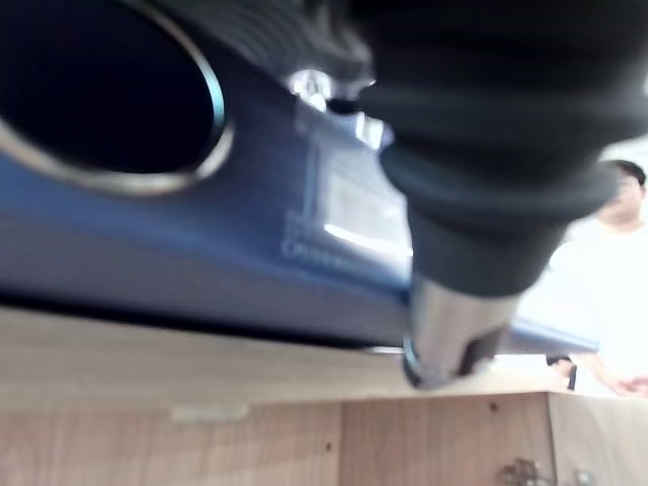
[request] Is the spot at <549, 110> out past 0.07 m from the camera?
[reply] no
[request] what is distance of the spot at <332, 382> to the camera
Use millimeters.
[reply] It's 104 mm away.
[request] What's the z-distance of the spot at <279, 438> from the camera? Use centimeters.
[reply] Depth: 36.2 cm.
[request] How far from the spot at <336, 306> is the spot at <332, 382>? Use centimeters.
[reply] Close to 4.3 cm.
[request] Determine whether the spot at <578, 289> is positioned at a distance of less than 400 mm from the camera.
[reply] yes
